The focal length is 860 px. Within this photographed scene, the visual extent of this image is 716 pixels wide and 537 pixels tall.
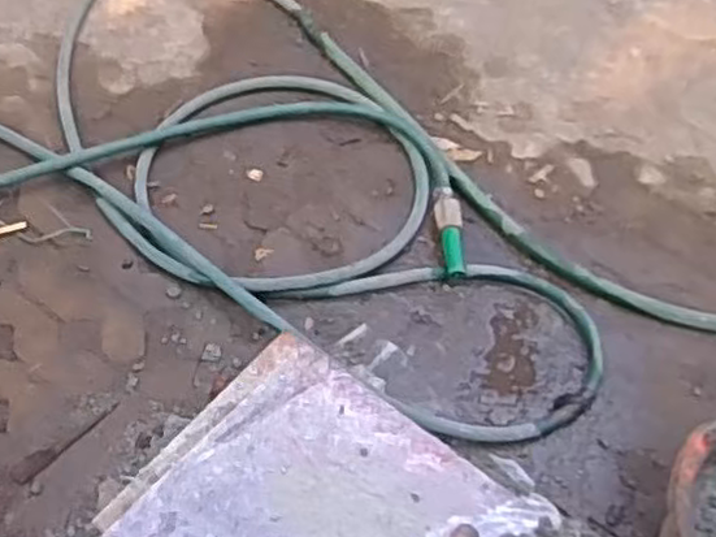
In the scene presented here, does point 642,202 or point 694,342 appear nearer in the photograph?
point 694,342

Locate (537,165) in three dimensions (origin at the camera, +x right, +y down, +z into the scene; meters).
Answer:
(0.236, -0.133, 1.286)

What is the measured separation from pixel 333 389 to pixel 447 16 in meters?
0.730

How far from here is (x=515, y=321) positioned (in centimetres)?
111.6

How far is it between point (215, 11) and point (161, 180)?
1.111 feet

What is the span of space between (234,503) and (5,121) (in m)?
0.656

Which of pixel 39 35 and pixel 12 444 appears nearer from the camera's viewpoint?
pixel 12 444

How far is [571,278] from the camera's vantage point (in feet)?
3.790

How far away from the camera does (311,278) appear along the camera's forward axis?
1.100m

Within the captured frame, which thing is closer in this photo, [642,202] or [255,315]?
[255,315]

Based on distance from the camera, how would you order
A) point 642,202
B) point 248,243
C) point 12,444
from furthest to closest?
point 642,202 > point 248,243 > point 12,444

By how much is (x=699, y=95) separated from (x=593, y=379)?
1.770 ft

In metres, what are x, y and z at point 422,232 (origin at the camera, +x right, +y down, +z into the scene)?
(0.078, -0.043, 1.174)

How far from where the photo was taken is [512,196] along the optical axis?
124.9 centimetres

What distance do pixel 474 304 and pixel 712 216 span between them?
0.360m

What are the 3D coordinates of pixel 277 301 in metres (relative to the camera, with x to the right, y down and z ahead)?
(-0.101, 0.041, 1.073)

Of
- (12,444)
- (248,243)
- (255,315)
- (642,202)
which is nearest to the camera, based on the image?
(12,444)

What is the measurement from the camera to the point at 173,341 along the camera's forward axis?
3.374ft

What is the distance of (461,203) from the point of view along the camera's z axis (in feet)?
3.871

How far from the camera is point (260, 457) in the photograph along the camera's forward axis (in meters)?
0.886

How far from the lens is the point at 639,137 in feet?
4.422

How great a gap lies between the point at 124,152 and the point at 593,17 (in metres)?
0.764

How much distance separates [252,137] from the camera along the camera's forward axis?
1242mm
